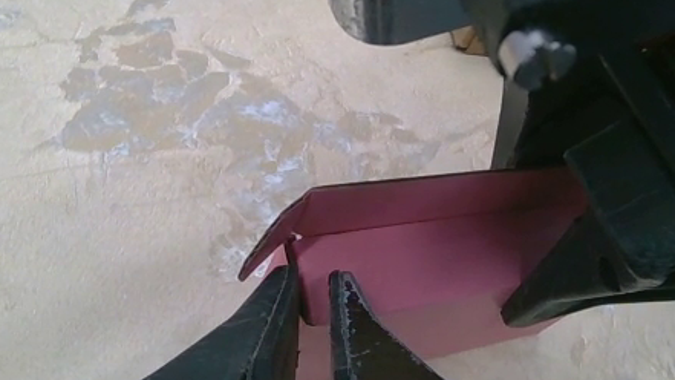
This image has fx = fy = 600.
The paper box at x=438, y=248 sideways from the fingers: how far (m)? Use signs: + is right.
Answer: 0.034
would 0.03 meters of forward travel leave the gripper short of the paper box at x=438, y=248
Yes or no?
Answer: no
